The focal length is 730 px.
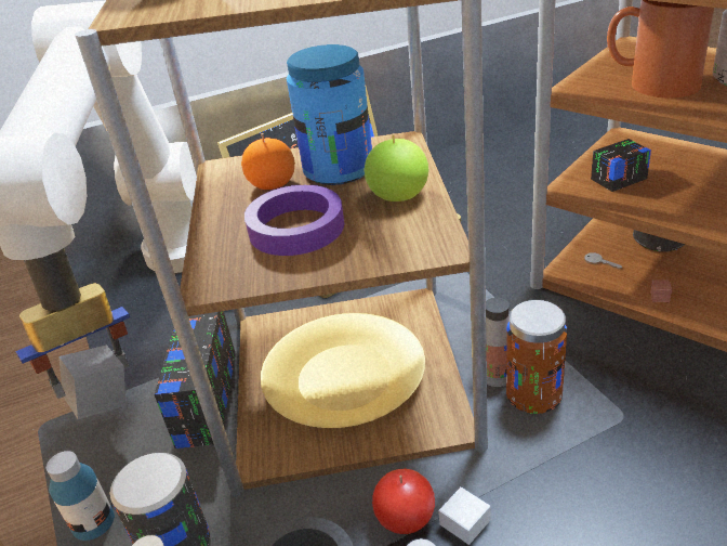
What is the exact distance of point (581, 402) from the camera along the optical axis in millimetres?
891

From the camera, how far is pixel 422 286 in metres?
1.120

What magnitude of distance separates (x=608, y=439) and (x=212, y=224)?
1.694 ft

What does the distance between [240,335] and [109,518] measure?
31.3cm

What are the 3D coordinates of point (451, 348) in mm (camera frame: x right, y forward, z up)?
(121, 999, -104)

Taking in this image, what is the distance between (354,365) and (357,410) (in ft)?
0.272

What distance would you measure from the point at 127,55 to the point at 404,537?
0.682m

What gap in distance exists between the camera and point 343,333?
1.016 metres

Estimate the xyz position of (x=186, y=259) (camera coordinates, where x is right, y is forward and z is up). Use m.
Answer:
(-0.181, 0.756, 0.014)

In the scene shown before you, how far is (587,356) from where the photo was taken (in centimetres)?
95.5

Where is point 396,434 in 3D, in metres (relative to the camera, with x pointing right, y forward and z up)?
(0.040, 0.870, -0.193)

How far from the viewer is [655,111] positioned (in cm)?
84.2

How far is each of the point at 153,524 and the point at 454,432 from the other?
13.71 inches

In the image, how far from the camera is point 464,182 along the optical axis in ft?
4.492

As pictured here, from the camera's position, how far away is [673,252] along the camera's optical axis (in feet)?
3.584

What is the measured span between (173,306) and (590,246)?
2.297ft

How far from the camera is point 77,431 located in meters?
0.952

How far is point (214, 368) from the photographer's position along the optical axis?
3.011 ft

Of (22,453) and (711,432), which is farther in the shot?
(22,453)
